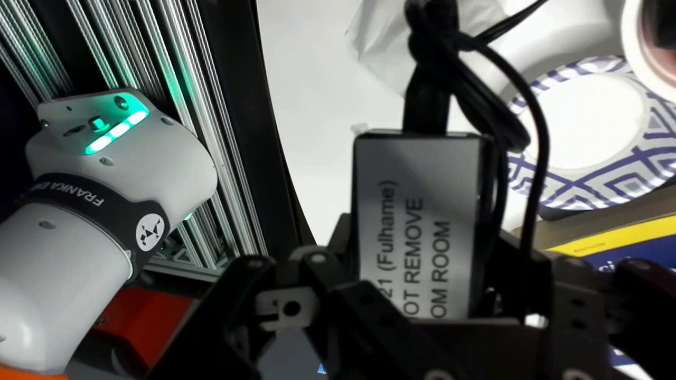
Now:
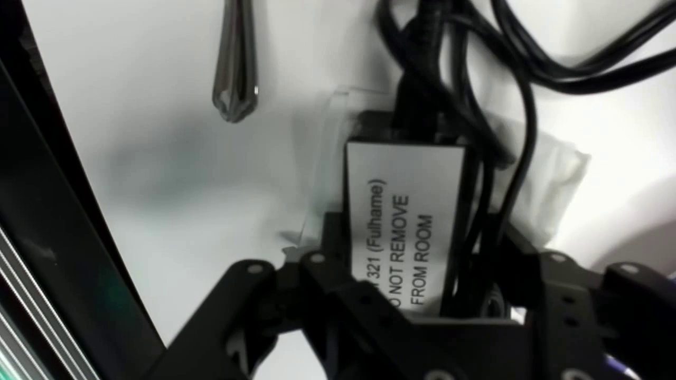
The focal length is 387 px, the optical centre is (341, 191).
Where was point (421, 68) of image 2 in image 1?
moved
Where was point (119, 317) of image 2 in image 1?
[243, 48]
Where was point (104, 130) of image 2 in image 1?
out of view
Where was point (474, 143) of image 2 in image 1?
moved
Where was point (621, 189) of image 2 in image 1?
[543, 20]
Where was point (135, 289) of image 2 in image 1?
[257, 31]
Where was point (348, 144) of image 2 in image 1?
moved
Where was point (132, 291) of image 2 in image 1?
[255, 32]
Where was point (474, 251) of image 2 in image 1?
moved
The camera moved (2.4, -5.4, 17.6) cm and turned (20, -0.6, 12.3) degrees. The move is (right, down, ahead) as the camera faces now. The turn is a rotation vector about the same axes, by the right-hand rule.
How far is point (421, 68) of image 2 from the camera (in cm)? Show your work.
Match in image 1: it moved, so can't triangulate
Depth by eye: about 14.2 cm
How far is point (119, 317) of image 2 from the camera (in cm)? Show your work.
Match in image 1: (243, 48)
Lens distortion: small
With the camera's turn undone = (243, 48) rotated by (-20, 0.6, -12.3) degrees = (240, 210)
Shift in x = 240 - 119 = 121 px
Pixels from centre = 240 - 341 = -101 px
Depth = (focal length * move right - pixels from centre * move ahead) / shift = (387 * 2.4 - (-101) * 17.6) / 121 = (928.8 - (-1777.6)) / 121 = 2706.4 / 121 = 22.4 cm
